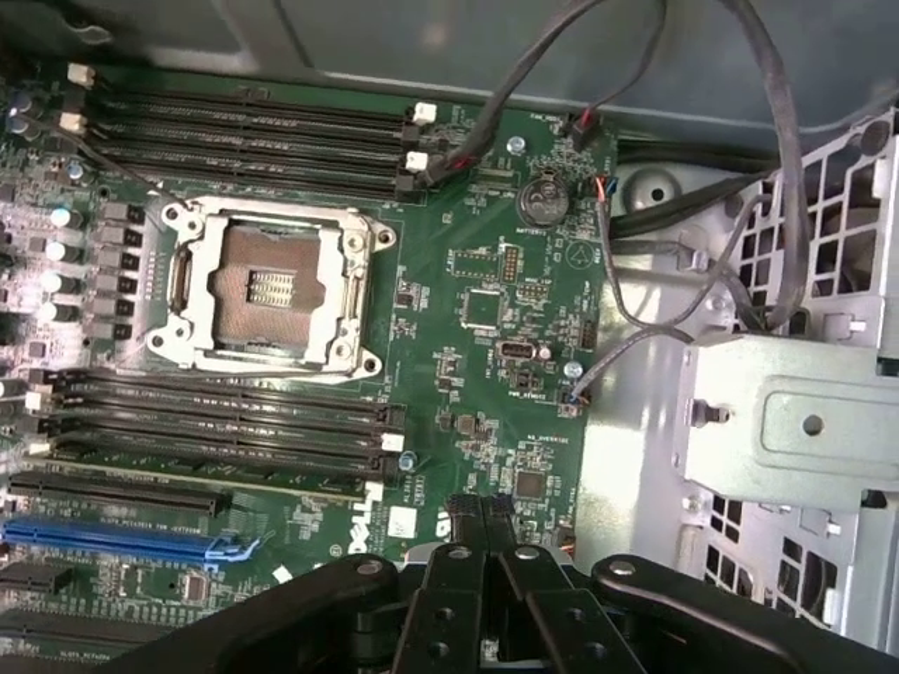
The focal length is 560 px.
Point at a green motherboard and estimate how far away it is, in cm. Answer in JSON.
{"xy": [478, 301], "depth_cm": 24.3}
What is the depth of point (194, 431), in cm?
24.0
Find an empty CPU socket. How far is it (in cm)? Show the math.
Location: (268, 288)
Edges: (169, 278), (365, 299)
Apparent span = √((365 − 169)² + (299 − 278)²) = 197 px
Actual span ≈ 8.4 cm
Depth = focal length × actual span / apparent span = 560 × 8.4 / 197 = 23.9 cm
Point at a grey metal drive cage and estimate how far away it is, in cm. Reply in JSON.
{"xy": [787, 423], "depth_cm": 16.1}
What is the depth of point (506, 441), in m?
0.243
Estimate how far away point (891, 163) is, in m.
0.169
